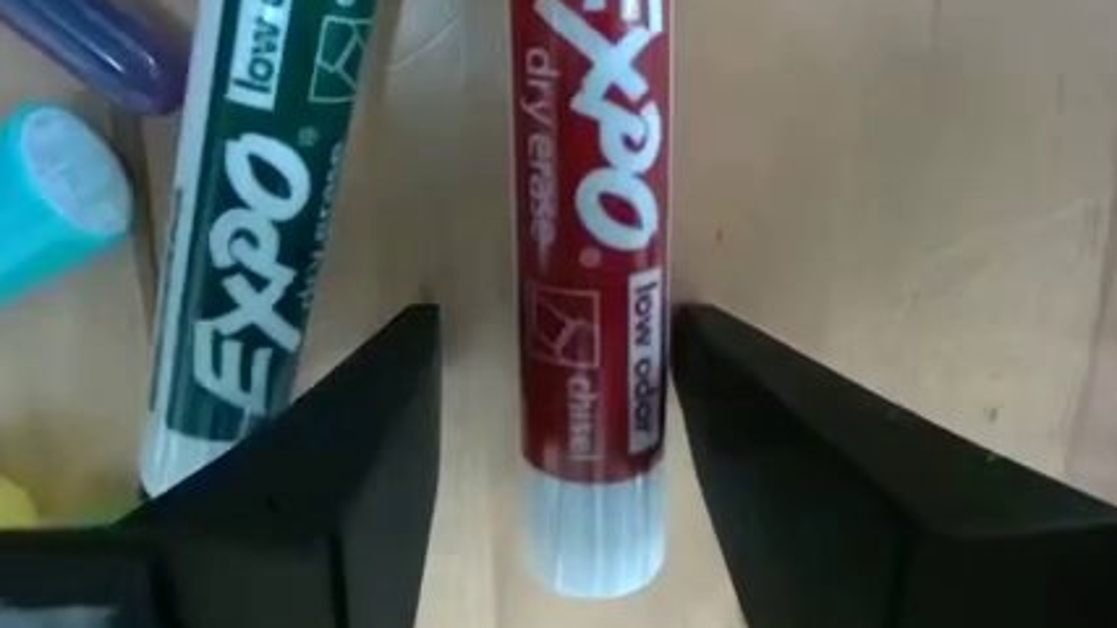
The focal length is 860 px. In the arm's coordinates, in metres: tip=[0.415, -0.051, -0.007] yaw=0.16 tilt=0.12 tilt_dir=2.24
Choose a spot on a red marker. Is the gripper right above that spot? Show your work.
Red marker: at (587, 184)
Where the gripper would land: (580, 350)
Offset right in the image ≈ -0.001 m
Offset up in the image ≈ 0.025 m
Image right, in the arm's axes = (cos(yaw), sin(yaw)) = (cos(0.16), sin(0.16)) = (0.987, 0.159)
Image up, in the arm's axes = (-sin(yaw), cos(yaw)) = (-0.159, 0.987)
Move = offset right × image right + offset up × image up = -0.001 × (0.987, 0.159) + 0.025 × (-0.159, 0.987) = (-0.005, 0.025) m
Goal = tip + move = (0.415, -0.051) + (-0.005, 0.025) = (0.410, -0.026) m
Distance to move = √((-0.005)² + 0.025²) = 0.025 m
Lined up (within 0.02 m)? 0.025 ≥ 0.02, so no
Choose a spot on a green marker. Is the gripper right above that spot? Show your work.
Green marker: at (281, 184)
Where the gripper would land: (580, 350)
Offset right in the image ≈ -0.033 m
Offset up in the image ≈ 0.024 m
Image right, in the arm's axes = (cos(yaw), sin(yaw)) = (cos(0.16), sin(0.16)) = (0.987, 0.159)
Image up, in the arm's axes = (-sin(yaw), cos(yaw)) = (-0.159, 0.987)
Move = offset right × image right + offset up × image up = -0.033 × (0.987, 0.159) + 0.024 × (-0.159, 0.987) = (-0.036, 0.018) m
Goal = tip + move = (0.415, -0.051) + (-0.036, 0.018) = (0.379, -0.033) m
Distance to move = √((-0.036)² + 0.018²) = 0.040 m
Lined up (within 0.02 m)? 0.040 ≥ 0.02, so no
